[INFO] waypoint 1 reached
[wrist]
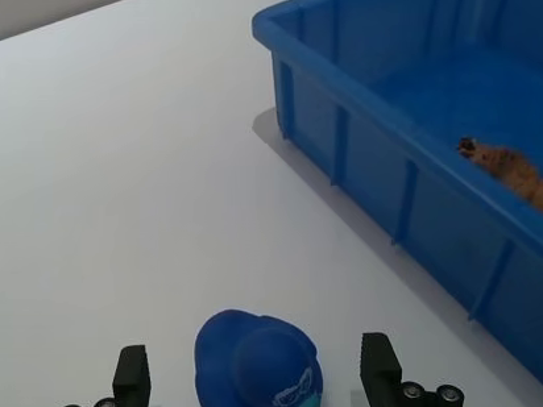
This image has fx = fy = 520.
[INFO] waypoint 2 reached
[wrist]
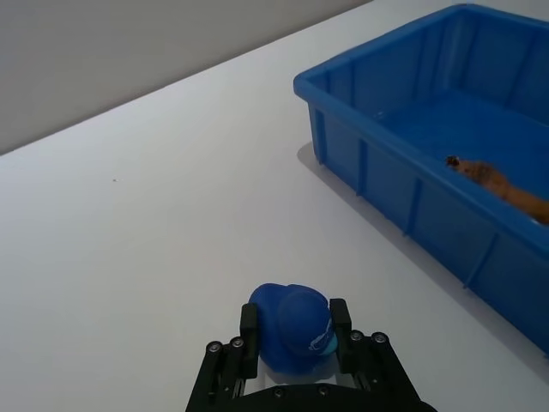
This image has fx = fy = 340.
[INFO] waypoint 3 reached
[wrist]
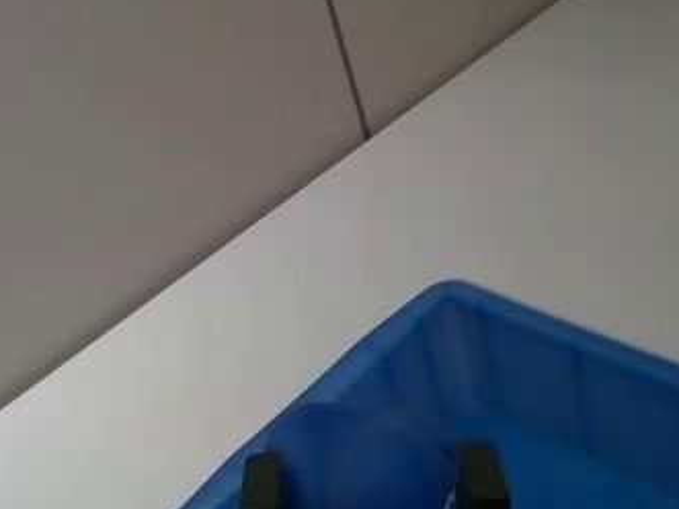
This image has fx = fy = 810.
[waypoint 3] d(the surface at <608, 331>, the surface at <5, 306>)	32.1 cm
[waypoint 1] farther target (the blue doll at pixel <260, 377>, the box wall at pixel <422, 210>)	the box wall
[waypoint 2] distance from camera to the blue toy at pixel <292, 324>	13.6 cm
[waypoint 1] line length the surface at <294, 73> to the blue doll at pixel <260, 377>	14.0 cm
